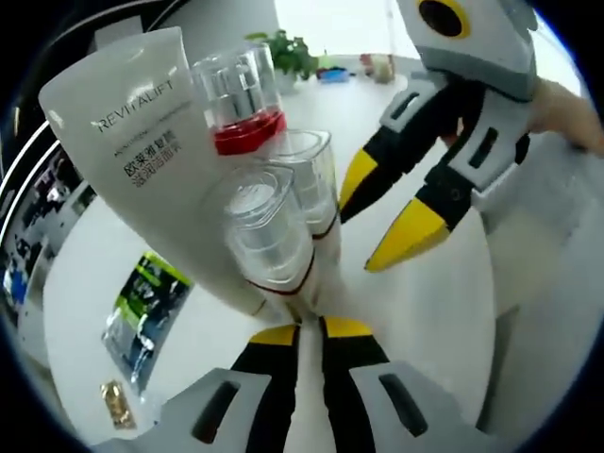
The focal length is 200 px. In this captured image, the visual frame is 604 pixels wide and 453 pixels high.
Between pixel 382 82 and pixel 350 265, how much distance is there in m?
1.044

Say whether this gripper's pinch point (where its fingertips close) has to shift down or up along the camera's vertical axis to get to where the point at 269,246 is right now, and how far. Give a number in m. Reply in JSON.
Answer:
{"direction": "up", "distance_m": 0.044}

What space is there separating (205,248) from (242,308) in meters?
0.055

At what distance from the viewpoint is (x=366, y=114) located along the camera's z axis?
17.06 inches

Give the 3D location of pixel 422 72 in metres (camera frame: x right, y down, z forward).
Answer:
(0.078, -0.104, 0.088)

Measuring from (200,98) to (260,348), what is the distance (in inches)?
4.26

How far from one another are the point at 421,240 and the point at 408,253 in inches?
0.41

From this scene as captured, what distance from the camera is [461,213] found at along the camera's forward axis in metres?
0.071

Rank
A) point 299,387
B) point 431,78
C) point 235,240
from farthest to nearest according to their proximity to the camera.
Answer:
1. point 299,387
2. point 431,78
3. point 235,240

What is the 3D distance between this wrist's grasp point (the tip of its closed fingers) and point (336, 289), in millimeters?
44

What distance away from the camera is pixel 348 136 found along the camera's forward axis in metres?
0.348

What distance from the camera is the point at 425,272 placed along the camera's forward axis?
15.4cm

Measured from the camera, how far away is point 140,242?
0.237 metres

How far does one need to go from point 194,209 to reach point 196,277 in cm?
3.3

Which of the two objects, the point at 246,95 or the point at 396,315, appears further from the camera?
the point at 396,315

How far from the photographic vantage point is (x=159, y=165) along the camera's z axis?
0.050 meters

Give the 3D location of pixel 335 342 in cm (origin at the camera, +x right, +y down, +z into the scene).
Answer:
(1.2, 4.8, 7.2)

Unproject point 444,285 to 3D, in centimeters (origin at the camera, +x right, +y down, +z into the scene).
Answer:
(12.2, 5.2, 14.1)

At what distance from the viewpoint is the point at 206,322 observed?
15.1 centimetres

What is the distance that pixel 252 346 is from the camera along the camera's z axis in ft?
0.242

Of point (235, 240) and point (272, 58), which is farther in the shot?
point (272, 58)

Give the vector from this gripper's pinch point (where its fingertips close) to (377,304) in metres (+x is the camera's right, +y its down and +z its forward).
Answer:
(0.059, 0.012, 0.020)

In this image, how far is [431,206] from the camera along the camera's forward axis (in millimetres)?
79

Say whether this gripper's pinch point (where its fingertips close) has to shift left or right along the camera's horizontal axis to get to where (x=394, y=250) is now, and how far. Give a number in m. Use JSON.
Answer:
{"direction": "right", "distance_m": 0.045}

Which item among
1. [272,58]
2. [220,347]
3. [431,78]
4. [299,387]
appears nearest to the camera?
[431,78]

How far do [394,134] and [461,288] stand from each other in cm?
14.4

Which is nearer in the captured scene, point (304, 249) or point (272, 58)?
point (304, 249)
